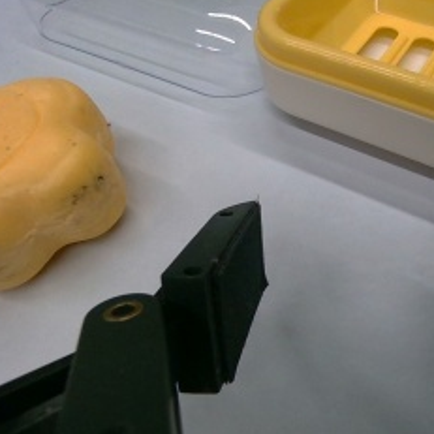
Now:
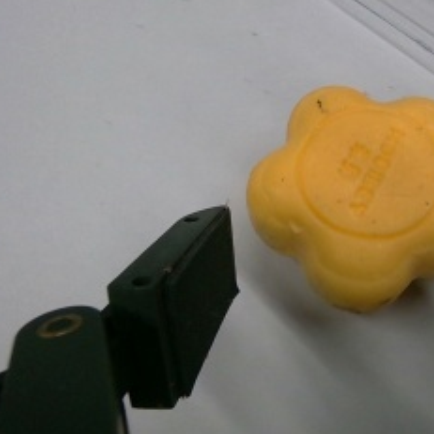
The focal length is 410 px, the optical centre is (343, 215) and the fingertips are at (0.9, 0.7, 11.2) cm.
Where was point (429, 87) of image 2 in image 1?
[126, 94]
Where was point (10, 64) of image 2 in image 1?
out of view
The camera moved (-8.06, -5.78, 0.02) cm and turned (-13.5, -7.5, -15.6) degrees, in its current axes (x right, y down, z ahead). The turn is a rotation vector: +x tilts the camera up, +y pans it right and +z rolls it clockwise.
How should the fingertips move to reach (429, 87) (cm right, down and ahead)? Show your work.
Same point in image 1: (126, 94)
Lens distortion: small
With the camera's turn undone = (126, 94) rotated by (13.5, 7.5, 15.6) degrees = (225, -62)
Parallax in x = 225 - 429 = -204 px
Pixels from centre = 225 - 343 = -118 px
Depth = (focal length * move right - pixels from centre * move ahead) / parallax = (410 * (-8.06) - (-118) * 0.02) / (-204) = (-3304.6 - (-2.36)) / (-204) = -3302.24 / (-204) = 16.2 cm
Right of the camera = (x - centre x) * depth / focal length = (429 - 343) * 16.2 / 410 = 3.4 cm
Down from the camera = (y - centre y) * depth / focal length = (87 - 215) * 16.2 / 410 = -5.1 cm
Offset = (right, down, depth) - fingertips = (3.4, -5.1, 16.2) - (0.9, 0.7, 11.2) = (2.5, -5.8, 5.0) cm
Is that point where the fingertips would close? no
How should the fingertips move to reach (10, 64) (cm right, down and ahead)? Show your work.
Same point in image 1: out of view, so can't triangulate
Depth: about 15.9 cm
Right of the camera: about -13.1 cm
Down from the camera: about -5.9 cm
Offset = (right, down, depth) - fingertips = (-13.1, -5.9, 15.9) - (0.9, 0.7, 11.2) = (-14.0, -6.6, 4.7) cm
Is that point where the fingertips would close? no
